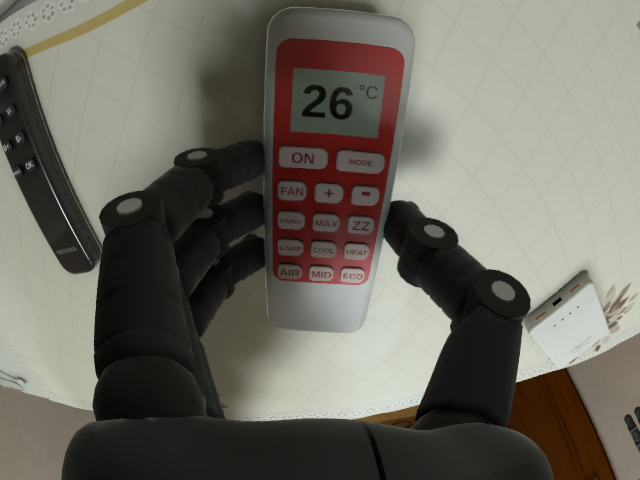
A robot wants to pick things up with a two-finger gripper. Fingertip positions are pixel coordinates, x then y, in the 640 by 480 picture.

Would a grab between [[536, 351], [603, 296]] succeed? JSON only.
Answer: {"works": true}

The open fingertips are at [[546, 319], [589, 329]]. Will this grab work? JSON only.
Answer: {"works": false, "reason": "too_narrow"}

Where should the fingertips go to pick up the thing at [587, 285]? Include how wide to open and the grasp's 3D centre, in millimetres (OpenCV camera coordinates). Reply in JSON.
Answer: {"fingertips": [[534, 350], [603, 296]], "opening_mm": 90, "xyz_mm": [246, 83, 245]}

